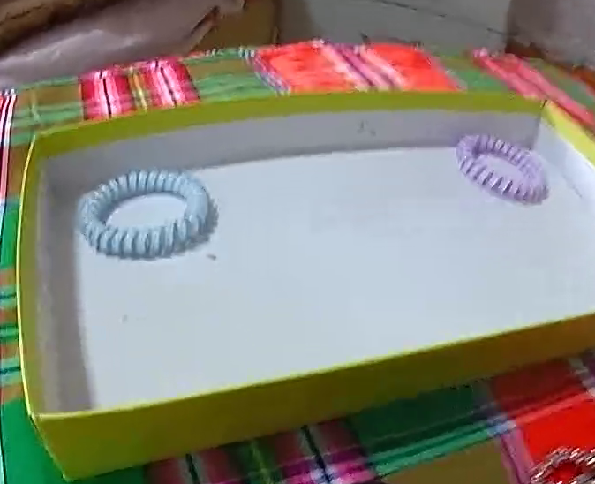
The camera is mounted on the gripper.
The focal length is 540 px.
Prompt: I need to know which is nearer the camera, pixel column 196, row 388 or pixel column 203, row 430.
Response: pixel column 203, row 430

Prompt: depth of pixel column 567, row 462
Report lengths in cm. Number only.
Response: 15.4

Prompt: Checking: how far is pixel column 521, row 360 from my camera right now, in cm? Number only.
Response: 17.3

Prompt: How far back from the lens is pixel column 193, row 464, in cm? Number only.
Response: 14.5

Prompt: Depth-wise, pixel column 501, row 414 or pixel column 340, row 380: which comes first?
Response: pixel column 340, row 380

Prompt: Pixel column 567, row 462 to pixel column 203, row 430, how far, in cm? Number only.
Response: 11.9

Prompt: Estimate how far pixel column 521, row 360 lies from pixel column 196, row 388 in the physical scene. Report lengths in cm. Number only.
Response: 11.0

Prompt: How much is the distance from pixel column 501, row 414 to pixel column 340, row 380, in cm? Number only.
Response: 6.8

